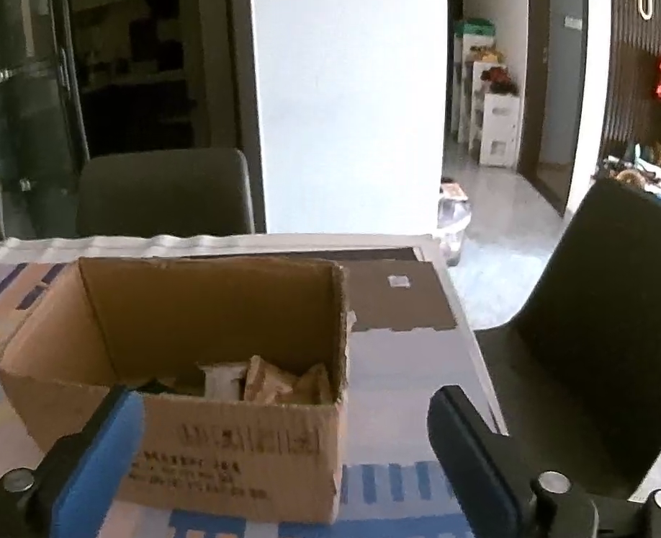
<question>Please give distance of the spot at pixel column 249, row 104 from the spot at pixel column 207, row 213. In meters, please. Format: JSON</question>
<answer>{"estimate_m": 0.664}</answer>
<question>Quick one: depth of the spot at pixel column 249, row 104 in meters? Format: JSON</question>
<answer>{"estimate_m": 1.329}</answer>
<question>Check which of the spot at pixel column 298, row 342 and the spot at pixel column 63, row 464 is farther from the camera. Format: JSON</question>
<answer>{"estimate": "spot at pixel column 298, row 342"}</answer>
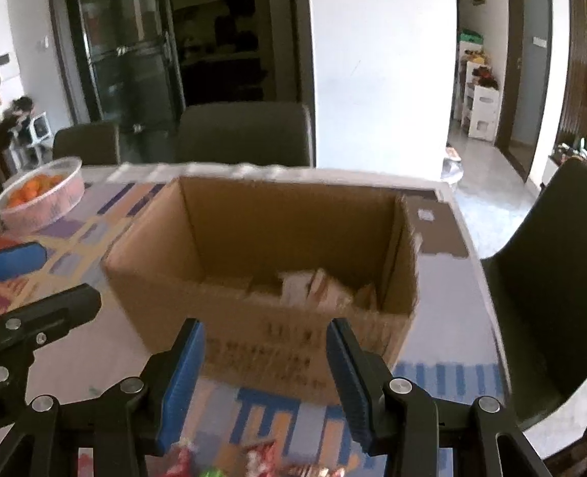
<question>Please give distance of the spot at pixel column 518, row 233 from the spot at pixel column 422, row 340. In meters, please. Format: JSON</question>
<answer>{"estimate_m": 0.537}</answer>
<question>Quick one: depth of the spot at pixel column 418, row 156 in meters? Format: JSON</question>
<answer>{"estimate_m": 1.330}</answer>
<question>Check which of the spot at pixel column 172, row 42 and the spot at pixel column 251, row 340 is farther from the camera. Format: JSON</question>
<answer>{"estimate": "spot at pixel column 172, row 42"}</answer>
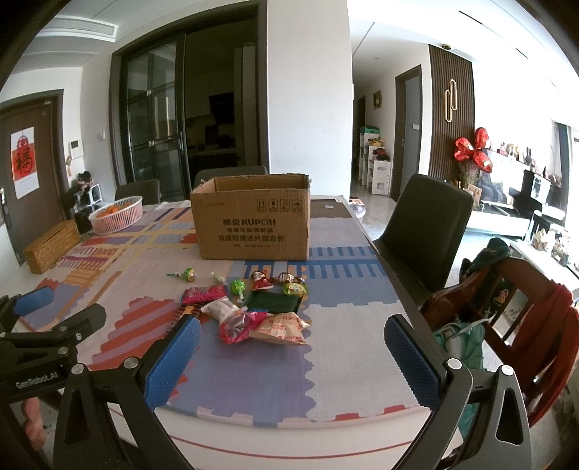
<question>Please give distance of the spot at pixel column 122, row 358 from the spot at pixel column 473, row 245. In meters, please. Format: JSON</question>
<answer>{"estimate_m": 2.885}</answer>
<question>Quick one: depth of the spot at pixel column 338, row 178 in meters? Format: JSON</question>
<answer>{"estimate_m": 1.575}</answer>
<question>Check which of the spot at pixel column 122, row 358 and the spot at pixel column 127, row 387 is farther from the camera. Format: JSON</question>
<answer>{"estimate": "spot at pixel column 122, row 358"}</answer>
